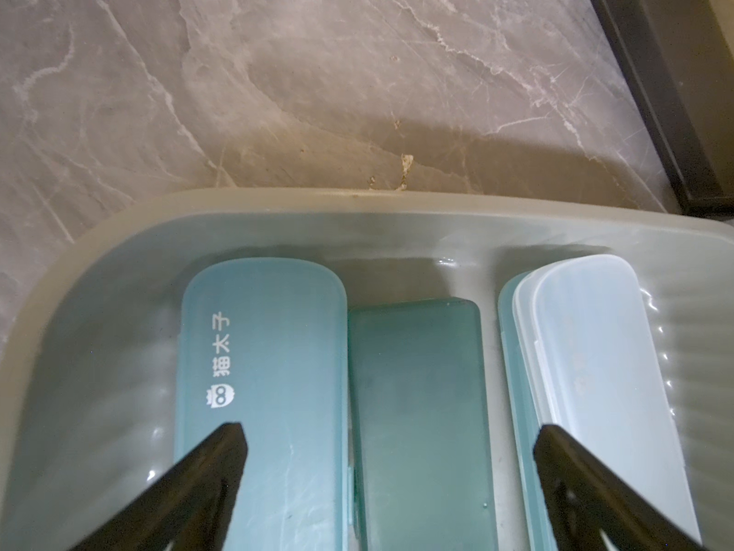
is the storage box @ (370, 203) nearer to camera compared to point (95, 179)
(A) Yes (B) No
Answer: A
